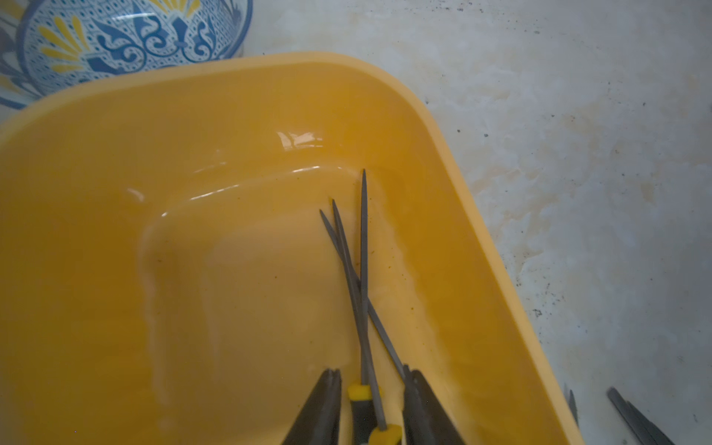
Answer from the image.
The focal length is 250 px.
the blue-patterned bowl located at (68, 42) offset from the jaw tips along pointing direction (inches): 3.9
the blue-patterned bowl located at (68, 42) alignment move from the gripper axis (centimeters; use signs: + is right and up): -15.7, 11.2
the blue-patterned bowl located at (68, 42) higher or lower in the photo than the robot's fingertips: higher
